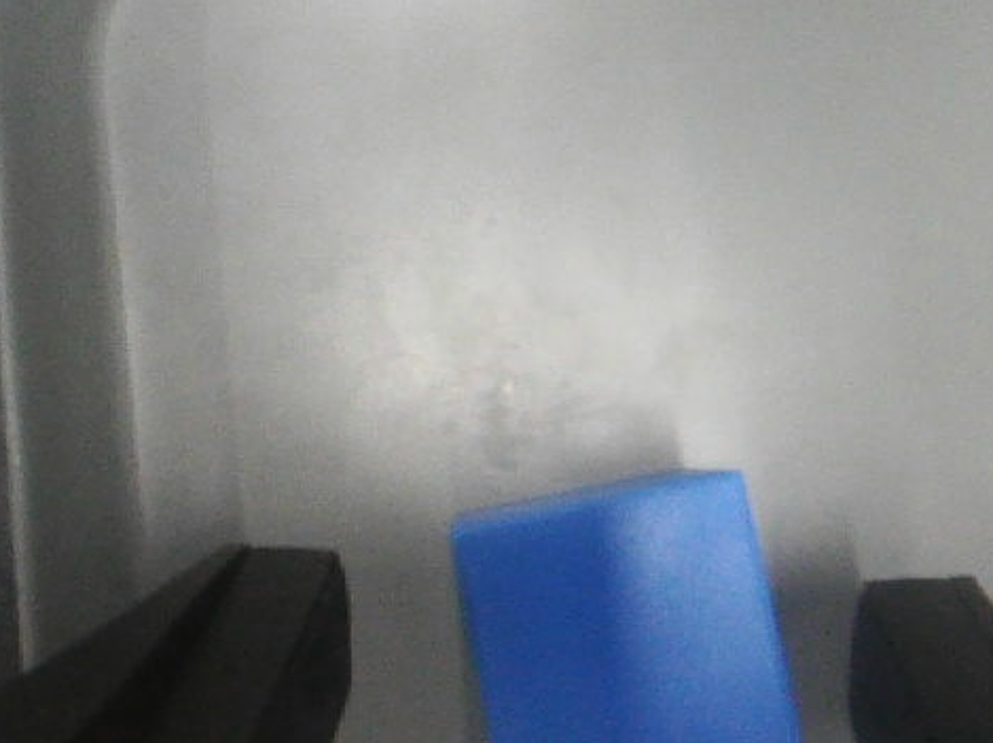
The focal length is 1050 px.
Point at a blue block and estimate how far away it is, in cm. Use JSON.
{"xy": [619, 597], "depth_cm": 12.4}
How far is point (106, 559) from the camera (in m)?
0.144
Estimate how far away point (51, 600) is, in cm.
13.5
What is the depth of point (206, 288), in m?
0.154
